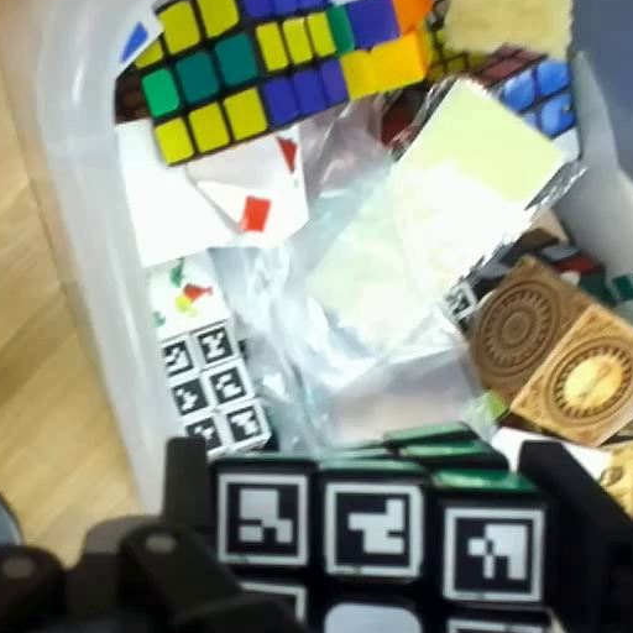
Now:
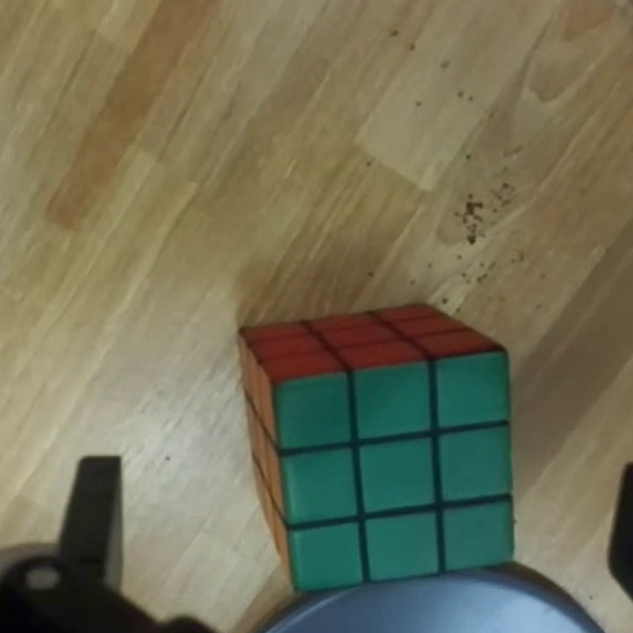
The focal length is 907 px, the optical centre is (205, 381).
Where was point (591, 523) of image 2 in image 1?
[11, 453]
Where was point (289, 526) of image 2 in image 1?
out of view
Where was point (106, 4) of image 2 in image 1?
out of view
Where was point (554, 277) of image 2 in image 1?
out of view
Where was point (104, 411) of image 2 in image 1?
out of view
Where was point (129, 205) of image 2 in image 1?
out of view
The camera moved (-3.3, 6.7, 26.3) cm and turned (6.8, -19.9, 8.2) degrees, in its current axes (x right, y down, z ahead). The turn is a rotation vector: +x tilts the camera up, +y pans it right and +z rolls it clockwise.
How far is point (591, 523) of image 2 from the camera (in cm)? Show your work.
In image 1: (11, 453)
Lens distortion: small
With the camera's turn undone = (11, 453) rotated by (-6.8, 19.9, -8.2) degrees = (349, 567)
Shift in x = 349 − 591 = -242 px
Pixels from centre = 349 − 205 = 144 px
Depth = (focal length × move right − pixels from centre × move ahead) ÷ shift = (907 × (-3.3) − 144 × 26.3) ÷ (-242) = (-2993.1 − 3787.2) ÷ (-242) = -6780.3 ÷ (-242) = 28.0 cm
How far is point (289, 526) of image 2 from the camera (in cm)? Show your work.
In image 1: out of view, so can't triangulate
Depth by eye ≈ 21.4 cm
